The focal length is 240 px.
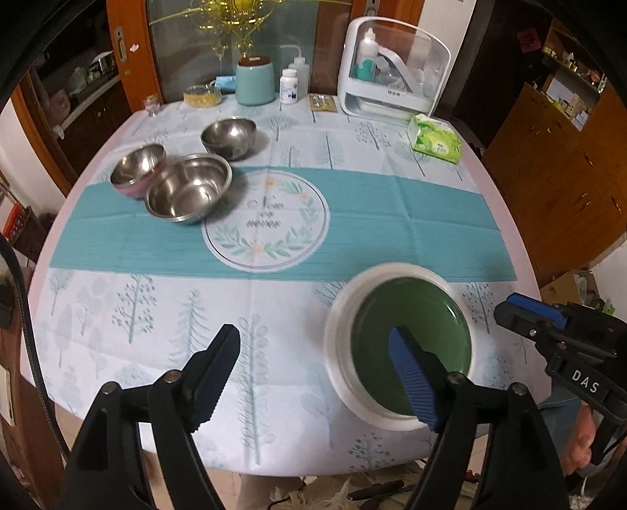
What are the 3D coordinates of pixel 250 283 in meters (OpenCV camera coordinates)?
(-0.081, 0.024, 0.315)

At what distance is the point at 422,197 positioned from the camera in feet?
1.393

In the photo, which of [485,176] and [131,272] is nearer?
[131,272]

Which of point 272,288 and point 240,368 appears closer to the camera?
point 240,368

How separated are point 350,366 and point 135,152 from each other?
1.733 feet

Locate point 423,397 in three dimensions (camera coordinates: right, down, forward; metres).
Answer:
(0.042, 0.050, 0.075)

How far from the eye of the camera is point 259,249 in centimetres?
34.0

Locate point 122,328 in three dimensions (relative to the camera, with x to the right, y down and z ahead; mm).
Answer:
(-274, 90, 261)

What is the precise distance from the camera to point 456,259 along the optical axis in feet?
1.194

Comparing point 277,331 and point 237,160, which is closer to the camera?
point 277,331

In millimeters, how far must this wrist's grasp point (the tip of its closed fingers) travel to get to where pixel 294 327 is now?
170

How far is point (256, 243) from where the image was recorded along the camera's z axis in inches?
13.51

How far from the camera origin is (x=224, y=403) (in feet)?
0.789

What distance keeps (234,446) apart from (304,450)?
0.084 meters

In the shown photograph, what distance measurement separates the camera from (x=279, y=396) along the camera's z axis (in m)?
0.253

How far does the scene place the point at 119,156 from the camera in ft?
1.406

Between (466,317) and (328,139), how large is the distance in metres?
0.443

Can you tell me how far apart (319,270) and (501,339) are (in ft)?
1.097

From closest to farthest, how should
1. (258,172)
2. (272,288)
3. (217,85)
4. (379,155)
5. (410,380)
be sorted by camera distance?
(410,380)
(272,288)
(258,172)
(379,155)
(217,85)

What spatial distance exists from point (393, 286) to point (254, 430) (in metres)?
0.246

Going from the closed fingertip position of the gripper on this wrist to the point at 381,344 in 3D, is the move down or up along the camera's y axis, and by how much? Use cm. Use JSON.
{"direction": "down", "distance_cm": 5.5}

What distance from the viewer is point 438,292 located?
11.67 inches

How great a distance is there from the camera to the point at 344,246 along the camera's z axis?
0.354 m

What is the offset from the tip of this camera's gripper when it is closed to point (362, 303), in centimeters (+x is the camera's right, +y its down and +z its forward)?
(6.0, 0.9, 14.8)

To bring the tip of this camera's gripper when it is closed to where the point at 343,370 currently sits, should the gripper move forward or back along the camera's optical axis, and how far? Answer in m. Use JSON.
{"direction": "forward", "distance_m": 0.127}

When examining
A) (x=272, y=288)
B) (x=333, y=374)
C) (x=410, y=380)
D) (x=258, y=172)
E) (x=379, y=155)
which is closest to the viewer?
(x=410, y=380)

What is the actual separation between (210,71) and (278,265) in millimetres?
705
